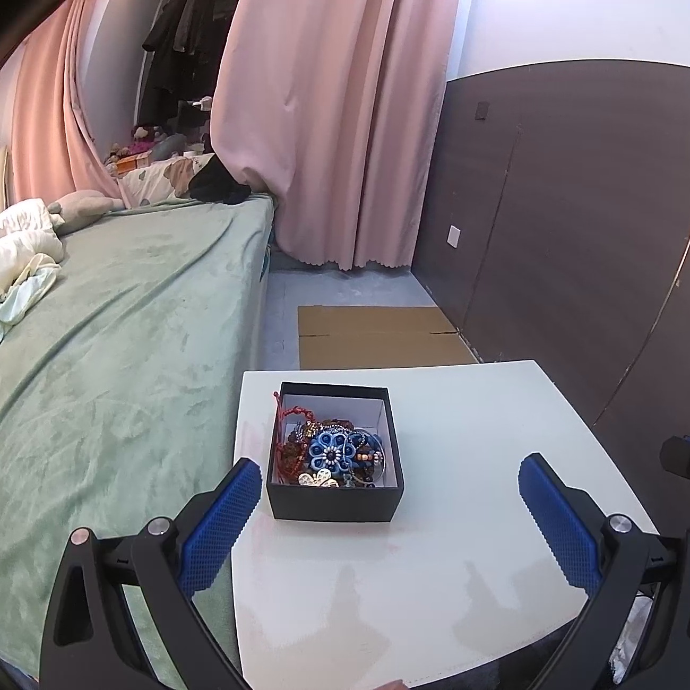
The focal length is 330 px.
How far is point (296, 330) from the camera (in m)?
1.256
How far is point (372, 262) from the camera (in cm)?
183.0
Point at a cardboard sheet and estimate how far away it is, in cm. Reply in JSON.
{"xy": [336, 336], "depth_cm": 127.0}
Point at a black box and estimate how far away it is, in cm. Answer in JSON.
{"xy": [362, 406], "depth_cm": 32.4}
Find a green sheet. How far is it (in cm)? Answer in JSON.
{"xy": [129, 298], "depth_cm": 47.6}
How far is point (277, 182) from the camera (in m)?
1.259
